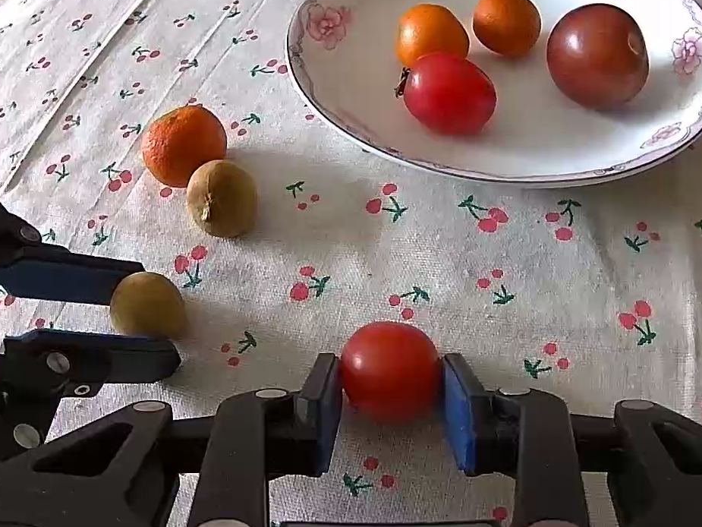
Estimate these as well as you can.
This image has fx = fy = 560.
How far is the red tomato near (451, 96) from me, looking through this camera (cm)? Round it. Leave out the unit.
20

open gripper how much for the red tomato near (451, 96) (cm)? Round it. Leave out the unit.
3

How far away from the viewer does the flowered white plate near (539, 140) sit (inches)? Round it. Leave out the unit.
8

